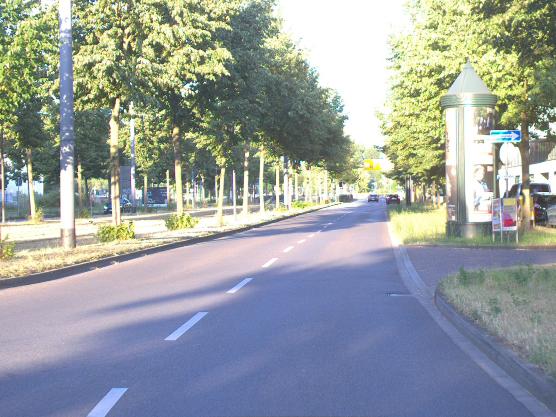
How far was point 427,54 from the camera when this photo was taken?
4230 centimetres

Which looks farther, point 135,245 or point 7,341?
point 135,245

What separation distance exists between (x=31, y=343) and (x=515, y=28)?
12.8 meters

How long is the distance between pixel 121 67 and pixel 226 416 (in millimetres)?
23310

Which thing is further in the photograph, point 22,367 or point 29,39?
point 29,39

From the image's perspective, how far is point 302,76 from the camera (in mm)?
62079

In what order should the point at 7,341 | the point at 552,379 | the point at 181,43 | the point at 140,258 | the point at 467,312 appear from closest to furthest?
1. the point at 552,379
2. the point at 7,341
3. the point at 467,312
4. the point at 140,258
5. the point at 181,43

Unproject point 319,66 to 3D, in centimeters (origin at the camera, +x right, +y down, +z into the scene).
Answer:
(250, -852, 7174)

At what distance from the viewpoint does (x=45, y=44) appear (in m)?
22.0

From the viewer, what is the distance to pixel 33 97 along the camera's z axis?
23676 mm

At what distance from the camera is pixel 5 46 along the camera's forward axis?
2166 centimetres

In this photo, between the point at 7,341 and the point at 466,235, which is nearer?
the point at 7,341

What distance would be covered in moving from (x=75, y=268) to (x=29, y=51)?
3966 millimetres

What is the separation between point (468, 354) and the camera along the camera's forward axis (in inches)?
441

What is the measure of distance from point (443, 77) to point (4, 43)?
22086 mm

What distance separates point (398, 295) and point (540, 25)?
297 inches

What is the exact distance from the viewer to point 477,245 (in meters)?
30.6

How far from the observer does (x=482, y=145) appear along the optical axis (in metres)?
35.6

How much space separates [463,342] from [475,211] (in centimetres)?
2365

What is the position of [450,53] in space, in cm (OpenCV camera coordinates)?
(557, -495, 3827)

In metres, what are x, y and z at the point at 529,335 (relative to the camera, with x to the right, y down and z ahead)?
(2.35, 1.18, 11.14)

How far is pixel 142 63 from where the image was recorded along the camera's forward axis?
103 feet

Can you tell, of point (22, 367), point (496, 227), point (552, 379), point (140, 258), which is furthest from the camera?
point (496, 227)
